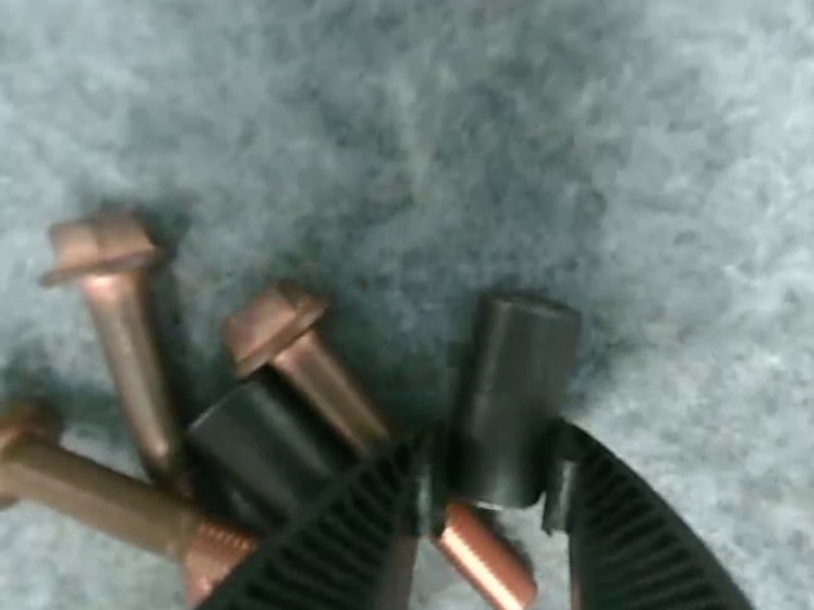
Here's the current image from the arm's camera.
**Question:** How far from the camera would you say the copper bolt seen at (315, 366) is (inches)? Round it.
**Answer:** Around 5 inches

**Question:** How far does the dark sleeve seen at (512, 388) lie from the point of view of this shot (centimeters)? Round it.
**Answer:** Around 11 centimeters

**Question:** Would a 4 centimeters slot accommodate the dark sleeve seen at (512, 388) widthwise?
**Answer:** Yes

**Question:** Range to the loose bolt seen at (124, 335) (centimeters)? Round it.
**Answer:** Around 11 centimeters

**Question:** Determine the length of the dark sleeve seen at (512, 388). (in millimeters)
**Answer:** Around 35 millimeters

